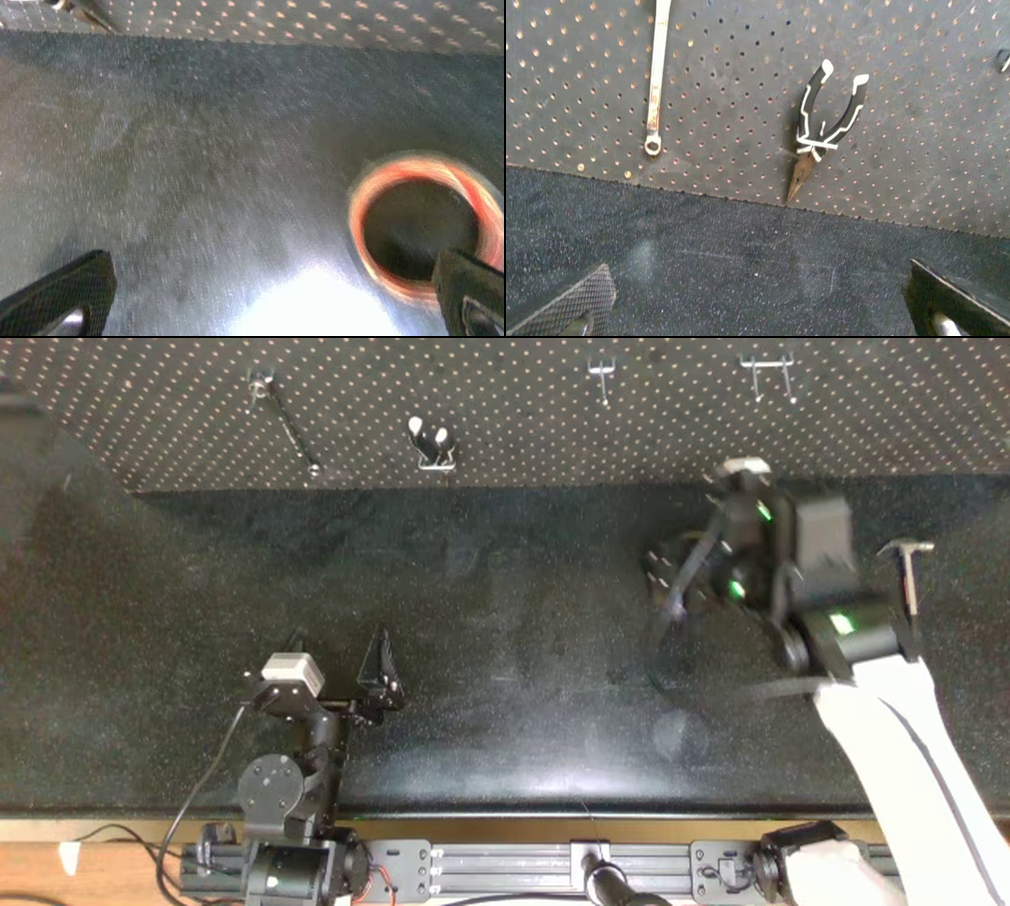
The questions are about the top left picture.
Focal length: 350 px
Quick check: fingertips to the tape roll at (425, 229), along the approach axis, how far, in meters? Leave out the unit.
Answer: 0.114
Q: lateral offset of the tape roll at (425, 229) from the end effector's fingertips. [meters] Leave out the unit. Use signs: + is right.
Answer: +0.102
